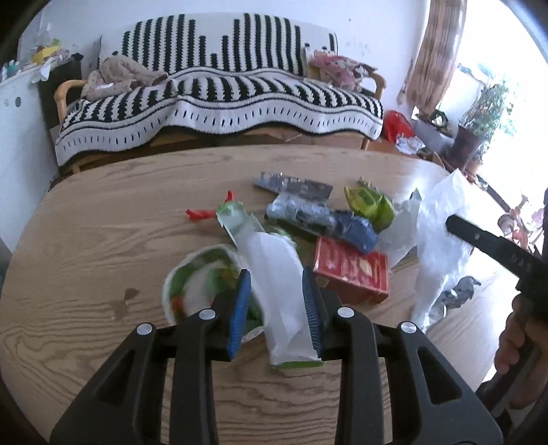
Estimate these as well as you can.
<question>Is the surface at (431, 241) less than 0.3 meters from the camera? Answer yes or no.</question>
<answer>Yes</answer>
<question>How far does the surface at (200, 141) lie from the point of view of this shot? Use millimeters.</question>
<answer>I'd say 748 millimeters.</answer>
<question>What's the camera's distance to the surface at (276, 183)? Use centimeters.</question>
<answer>Its depth is about 30.5 centimeters.</answer>
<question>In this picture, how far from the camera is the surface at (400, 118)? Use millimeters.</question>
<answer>Around 1848 millimeters.</answer>
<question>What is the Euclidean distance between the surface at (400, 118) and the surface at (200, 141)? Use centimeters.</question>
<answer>218.2 centimeters</answer>
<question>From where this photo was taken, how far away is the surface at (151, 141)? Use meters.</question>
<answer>Estimated at 0.669 meters.</answer>
